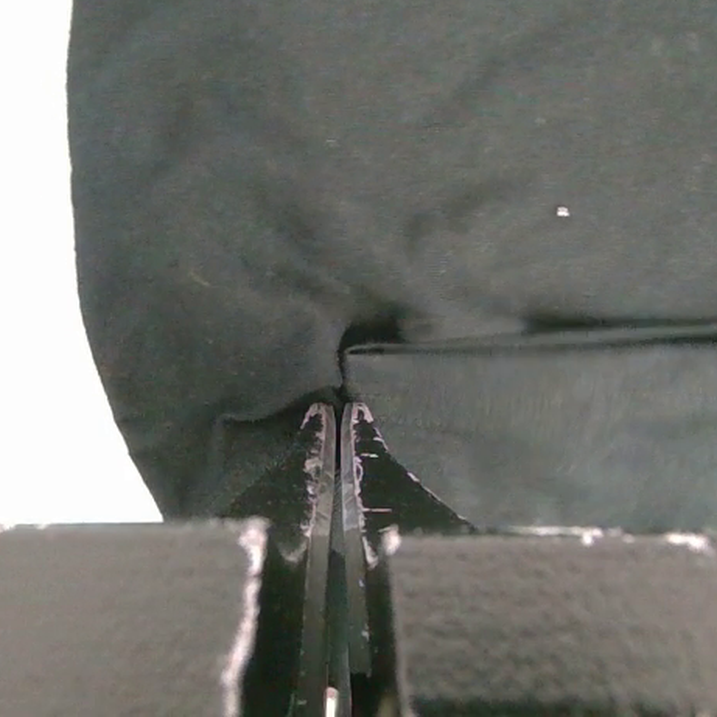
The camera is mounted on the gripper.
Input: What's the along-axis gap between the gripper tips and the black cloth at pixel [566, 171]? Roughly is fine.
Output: 4 cm
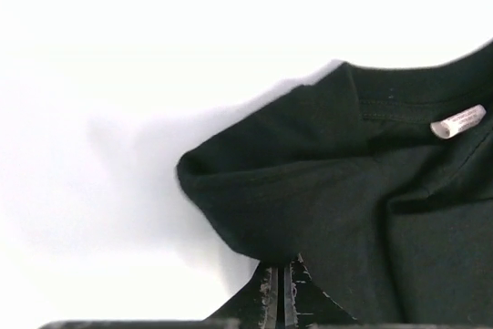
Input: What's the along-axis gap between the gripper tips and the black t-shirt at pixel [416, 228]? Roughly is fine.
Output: 3 cm
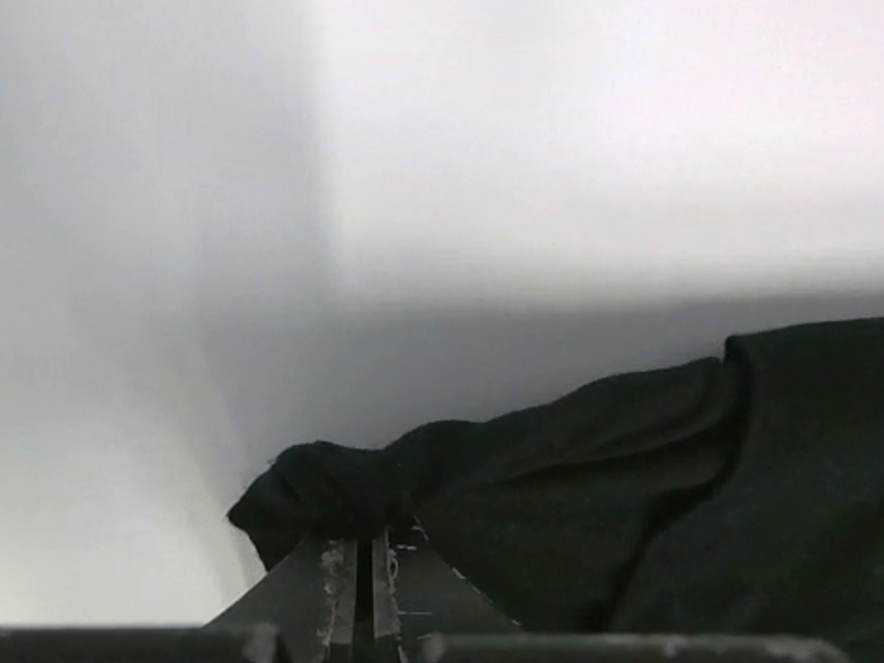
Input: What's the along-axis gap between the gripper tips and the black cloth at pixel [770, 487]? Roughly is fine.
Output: 2 cm
